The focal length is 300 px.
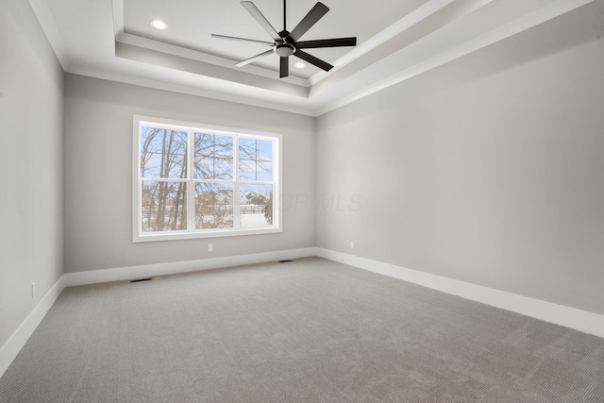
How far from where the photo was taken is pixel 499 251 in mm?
3131

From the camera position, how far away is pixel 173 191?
15.3 feet

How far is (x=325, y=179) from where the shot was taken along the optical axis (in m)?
5.70

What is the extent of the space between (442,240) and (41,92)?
15.0ft

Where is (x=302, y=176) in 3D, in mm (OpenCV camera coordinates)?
(9, -494, 5773)

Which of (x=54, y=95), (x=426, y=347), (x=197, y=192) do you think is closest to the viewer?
(x=426, y=347)

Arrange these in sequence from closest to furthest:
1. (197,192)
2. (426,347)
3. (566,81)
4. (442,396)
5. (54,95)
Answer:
(442,396), (426,347), (566,81), (54,95), (197,192)

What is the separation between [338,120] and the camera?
537 centimetres

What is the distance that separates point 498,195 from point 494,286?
0.96 metres

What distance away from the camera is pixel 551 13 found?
107 inches

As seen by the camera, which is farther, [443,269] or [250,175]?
[250,175]

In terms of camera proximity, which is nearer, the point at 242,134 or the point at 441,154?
the point at 441,154

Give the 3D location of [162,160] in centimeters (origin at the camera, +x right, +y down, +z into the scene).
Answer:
(-216, -63, 461)

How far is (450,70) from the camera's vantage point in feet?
11.7

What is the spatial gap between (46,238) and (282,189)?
3414mm

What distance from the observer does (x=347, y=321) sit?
2760 millimetres

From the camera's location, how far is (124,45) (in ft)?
12.1

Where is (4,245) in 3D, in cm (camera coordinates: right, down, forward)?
(-203, 30, 203)

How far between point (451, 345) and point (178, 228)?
13.1ft

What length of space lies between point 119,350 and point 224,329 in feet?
2.55

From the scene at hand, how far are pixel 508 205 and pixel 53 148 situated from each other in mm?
4938

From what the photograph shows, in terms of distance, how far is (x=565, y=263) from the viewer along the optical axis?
2.66m

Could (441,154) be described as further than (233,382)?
Yes
